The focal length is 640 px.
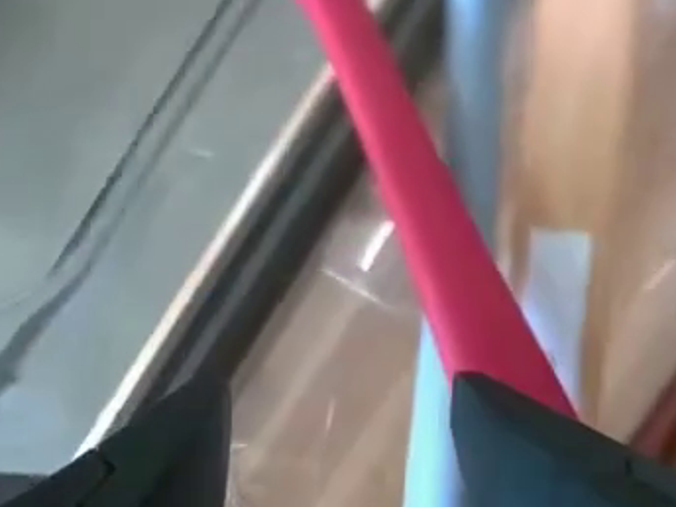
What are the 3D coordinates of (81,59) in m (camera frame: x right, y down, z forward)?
(-0.729, -0.549, 1.771)

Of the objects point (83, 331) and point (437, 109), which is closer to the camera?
point (437, 109)

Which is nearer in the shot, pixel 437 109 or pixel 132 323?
pixel 437 109

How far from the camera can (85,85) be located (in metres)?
1.72

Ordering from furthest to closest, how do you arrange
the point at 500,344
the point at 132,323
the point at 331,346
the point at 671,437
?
the point at 132,323
the point at 331,346
the point at 671,437
the point at 500,344

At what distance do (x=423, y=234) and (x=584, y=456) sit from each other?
63 mm

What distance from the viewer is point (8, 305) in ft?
5.14

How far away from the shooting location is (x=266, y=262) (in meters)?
0.22

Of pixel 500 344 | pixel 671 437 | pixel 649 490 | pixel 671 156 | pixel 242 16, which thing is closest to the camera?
pixel 649 490

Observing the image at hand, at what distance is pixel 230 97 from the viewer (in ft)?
4.81

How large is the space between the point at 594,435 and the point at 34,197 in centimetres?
180.6

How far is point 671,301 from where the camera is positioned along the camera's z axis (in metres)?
0.17

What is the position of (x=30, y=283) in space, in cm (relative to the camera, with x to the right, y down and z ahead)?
(-78.5, 7.7, 155.6)

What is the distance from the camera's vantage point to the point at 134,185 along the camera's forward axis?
1.51 m

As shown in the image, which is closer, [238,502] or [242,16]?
[238,502]

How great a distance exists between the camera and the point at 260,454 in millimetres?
208

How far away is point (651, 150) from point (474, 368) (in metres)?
0.11

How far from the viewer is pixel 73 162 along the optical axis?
64.51 inches

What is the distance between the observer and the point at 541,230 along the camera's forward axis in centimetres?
15.2

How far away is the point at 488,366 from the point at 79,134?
1.74 m

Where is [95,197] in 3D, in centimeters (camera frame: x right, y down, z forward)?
(-60.9, -14.0, 155.5)

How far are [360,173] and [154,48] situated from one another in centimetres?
158.5

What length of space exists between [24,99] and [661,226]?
6.534ft
